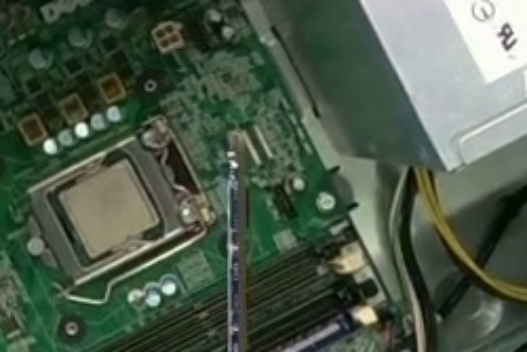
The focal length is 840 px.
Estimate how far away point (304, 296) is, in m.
0.342
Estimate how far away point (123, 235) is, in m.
0.344
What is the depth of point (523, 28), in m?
0.210
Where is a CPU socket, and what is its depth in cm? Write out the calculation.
Location: (129, 205)
Opposite edges: (49, 246), (192, 170)
Size in the image = √((192 - 49)² + (246 - 170)²) = 162 px
Physical size ≈ 6.7 cm
Distance from the camera = focal length · physical size / size in the image = 840 · 6.7 / 162 = 34.7 cm
